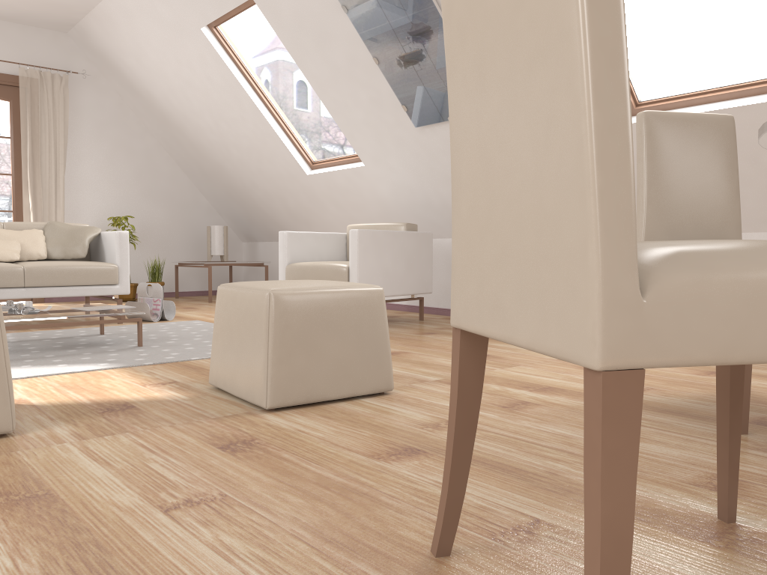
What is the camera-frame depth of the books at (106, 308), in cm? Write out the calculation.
Edges: (70, 308), (133, 307)
Real span across the line of sight: about 33.8 cm
Apparent span = sqrt((133 - 70)^2 + (308 - 307)^2) = 63 px
Focal length: about 660 px
Distance from the camera = focal length * real span / apparent span = 660 * 33.8 / 63 = 354.1 cm
